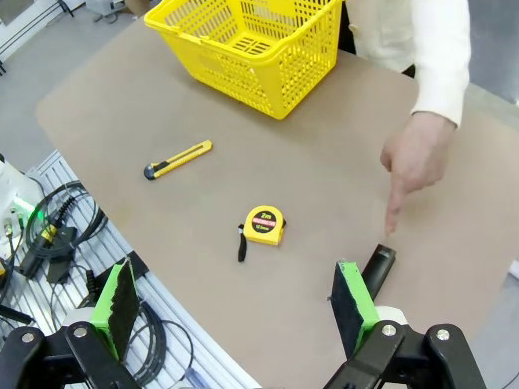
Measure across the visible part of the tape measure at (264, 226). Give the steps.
True size: about 7.4 cm
Edge pixels: (241, 238), (283, 217)
Size in the image = sqrt((283 - 241)^2 + (238 - 217)^2) = 47 px
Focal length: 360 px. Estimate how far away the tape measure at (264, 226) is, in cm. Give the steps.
Distance from the camera = focal length * true size / size in the image = 360 * 7.4 / 47 = 56.7 cm
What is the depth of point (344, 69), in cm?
71.5
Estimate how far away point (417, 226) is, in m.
0.49
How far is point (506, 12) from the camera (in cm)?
194.5
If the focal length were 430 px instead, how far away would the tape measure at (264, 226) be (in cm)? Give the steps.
Distance from the camera = focal length * true size / size in the image = 430 * 7.4 / 47 = 67.7 cm
